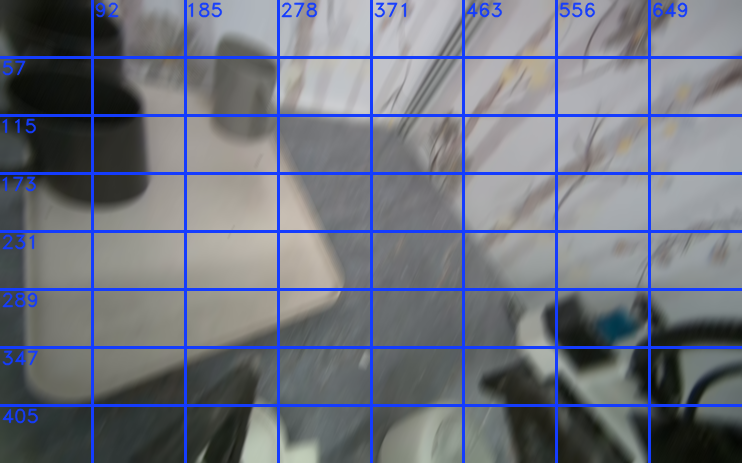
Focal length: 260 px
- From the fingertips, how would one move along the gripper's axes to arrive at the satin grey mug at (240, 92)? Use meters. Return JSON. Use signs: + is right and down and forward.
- {"right_m": -0.191, "down_m": -0.086, "forward_m": 0.346}
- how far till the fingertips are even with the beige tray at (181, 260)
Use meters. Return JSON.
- {"estimate_m": 0.178}
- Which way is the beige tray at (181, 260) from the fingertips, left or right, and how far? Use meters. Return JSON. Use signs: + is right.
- {"right_m": -0.213}
